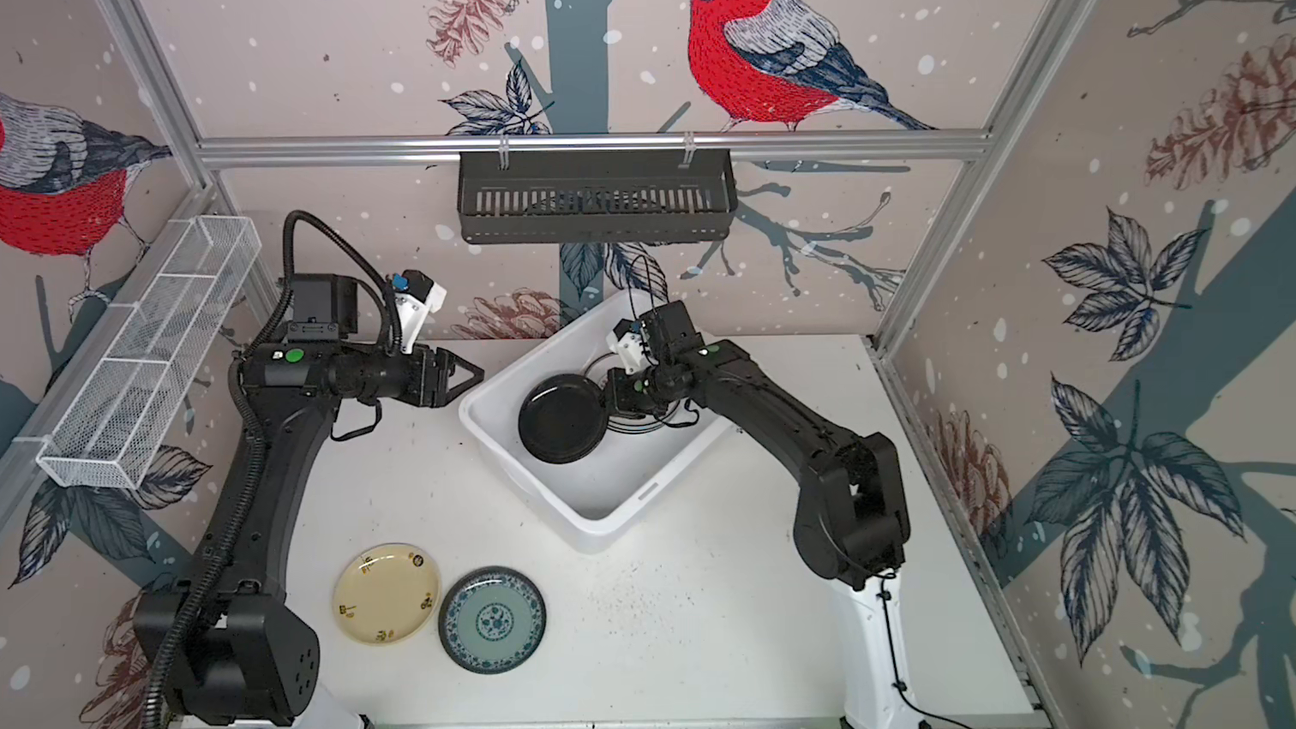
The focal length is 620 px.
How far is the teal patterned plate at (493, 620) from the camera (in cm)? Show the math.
Edges: (455, 658), (531, 582)
Actual size ≈ 14.6 cm
Apparent size = √((531 − 455)² + (658 − 582)²) = 107 px
Distance = focal length × actual size ÷ apparent size = 620 × 14.6 ÷ 107 = 84.6 cm
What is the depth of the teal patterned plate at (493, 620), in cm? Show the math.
Edges: (455, 582), (531, 658)
Actual size ≈ 15.4 cm
Apparent size = √((531 − 455)² + (658 − 582)²) = 107 px
Distance = focal length × actual size ÷ apparent size = 620 × 15.4 ÷ 107 = 89.2 cm
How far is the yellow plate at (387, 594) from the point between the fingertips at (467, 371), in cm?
37.0
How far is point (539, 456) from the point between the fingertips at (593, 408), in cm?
11.4
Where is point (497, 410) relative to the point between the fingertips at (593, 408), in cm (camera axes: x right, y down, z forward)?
-15.3, 0.4, 1.5
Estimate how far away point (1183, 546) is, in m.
0.661
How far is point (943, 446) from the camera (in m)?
1.096
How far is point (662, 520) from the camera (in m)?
0.990
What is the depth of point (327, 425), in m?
0.559
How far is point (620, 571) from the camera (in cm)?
93.6
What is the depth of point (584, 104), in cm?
93.6
